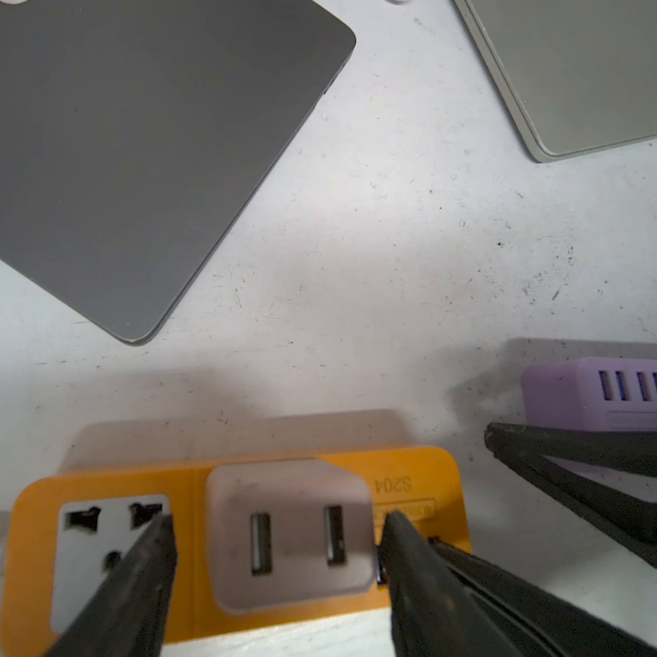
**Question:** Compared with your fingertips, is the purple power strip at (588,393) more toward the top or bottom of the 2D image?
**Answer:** Top

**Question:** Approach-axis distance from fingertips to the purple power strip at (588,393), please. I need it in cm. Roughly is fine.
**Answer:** Approx. 7 cm

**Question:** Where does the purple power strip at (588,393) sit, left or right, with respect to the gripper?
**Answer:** Right

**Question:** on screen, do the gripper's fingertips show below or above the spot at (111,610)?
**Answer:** Above

